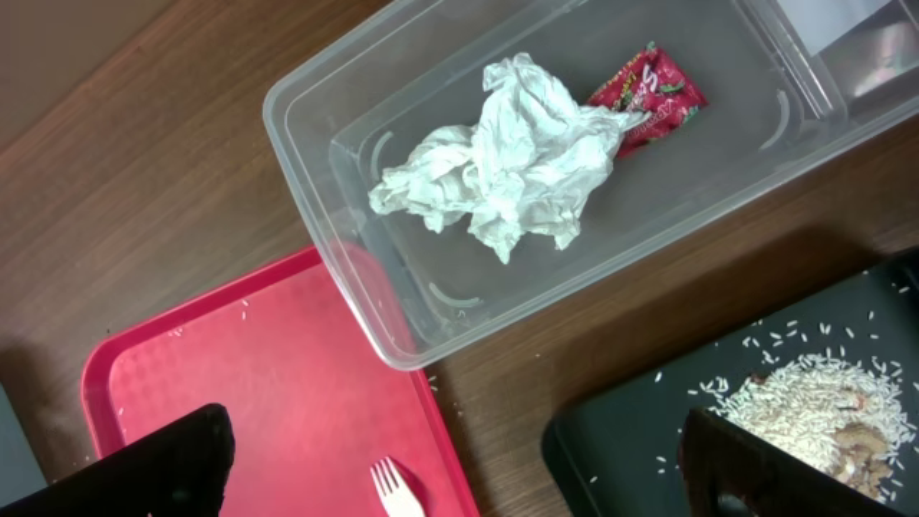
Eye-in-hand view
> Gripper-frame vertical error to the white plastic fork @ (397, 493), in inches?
9.4 in down
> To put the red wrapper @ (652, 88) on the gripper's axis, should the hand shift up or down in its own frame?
up
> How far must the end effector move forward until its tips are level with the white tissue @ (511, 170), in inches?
around 9.0 in
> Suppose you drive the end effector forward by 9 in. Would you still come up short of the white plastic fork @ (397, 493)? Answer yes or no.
no
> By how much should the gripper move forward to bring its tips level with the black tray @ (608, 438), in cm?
around 17.2 cm
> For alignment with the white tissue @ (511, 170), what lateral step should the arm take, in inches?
1.4 in right
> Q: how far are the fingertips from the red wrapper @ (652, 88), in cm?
around 28.9 cm
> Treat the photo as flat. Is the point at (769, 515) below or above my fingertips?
below
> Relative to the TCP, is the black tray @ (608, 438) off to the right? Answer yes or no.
yes
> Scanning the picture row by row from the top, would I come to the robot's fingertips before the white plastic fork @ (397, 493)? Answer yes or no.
yes
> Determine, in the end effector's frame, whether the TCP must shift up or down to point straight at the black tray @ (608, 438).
down
